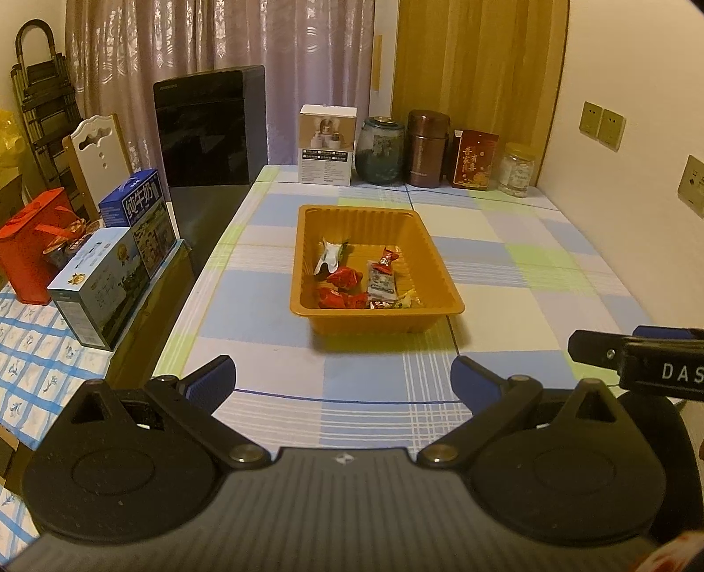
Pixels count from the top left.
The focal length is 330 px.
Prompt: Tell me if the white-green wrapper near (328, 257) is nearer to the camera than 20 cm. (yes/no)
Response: no

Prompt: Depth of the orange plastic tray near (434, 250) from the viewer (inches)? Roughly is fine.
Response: ~19 in

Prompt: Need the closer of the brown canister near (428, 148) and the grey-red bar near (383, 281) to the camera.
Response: the grey-red bar

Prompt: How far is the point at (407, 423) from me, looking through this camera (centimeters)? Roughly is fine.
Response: ~34 cm

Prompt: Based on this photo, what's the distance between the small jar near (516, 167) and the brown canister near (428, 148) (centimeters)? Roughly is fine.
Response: ~26 cm

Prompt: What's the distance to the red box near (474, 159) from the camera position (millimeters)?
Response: ~782 mm

